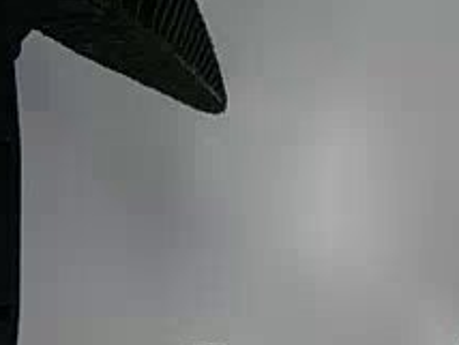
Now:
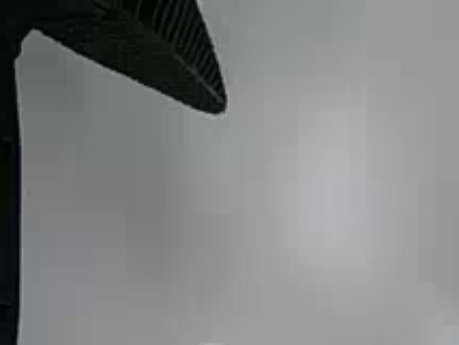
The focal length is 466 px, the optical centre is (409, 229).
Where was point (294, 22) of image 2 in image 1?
[302, 37]
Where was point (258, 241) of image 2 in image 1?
[263, 241]
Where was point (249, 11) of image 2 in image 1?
[260, 27]
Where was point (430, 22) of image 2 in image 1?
[429, 37]
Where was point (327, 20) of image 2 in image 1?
[332, 35]
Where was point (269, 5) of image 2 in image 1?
[278, 21]
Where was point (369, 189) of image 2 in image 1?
[370, 194]
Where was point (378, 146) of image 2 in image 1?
[379, 153]
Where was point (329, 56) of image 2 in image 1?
[333, 68]
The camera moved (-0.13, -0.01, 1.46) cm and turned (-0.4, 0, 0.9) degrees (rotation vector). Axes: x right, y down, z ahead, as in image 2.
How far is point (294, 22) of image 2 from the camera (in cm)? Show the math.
Same point in image 1: (302, 37)
Lens distortion: small
Corrected for the turn = (302, 37) rotated by (0.4, 0, -0.9) degrees = (299, 35)
Parallax in y = 35 - 22 = 13 px
Pixels from centre = 35 - 229 = -194 px
Depth = (focal length * move down - pixels from centre * move ahead) / parallax = (466 * (-0.01) - (-194) * 1.46) / 13 = (-4.66 - (-283.24)) / 13 = 278.58 / 13 = 21.4 cm
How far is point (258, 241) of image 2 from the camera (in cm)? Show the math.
Same point in image 1: (263, 241)
Lens distortion: small
Corrected for the turn = (263, 241) rotated by (0.4, 0, -0.9) degrees = (263, 240)
Parallax in x = 263 - 258 = 5 px, too small to triangulate
Depth by eye: about 29.8 cm
